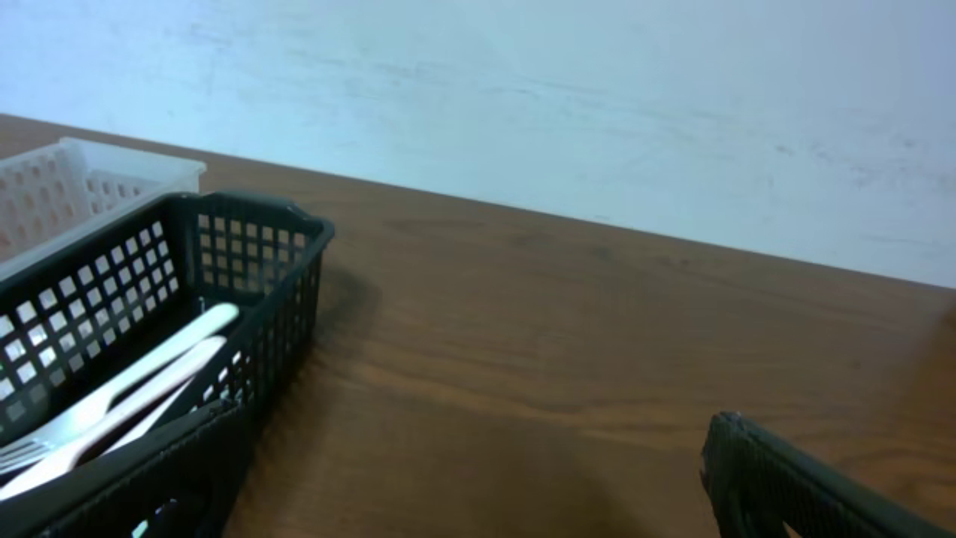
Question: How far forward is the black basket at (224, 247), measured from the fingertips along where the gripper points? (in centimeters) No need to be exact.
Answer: 26

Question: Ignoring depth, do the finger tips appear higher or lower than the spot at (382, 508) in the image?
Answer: higher

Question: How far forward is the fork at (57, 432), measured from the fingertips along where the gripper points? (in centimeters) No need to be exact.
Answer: 12

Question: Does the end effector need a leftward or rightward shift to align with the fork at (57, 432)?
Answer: left

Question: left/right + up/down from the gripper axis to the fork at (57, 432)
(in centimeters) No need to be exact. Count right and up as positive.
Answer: (-22, -12)

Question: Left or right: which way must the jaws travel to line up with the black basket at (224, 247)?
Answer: left

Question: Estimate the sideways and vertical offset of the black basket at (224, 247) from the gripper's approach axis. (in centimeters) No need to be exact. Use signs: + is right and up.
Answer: (-19, -7)

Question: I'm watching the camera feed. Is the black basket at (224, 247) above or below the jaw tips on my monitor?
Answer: above

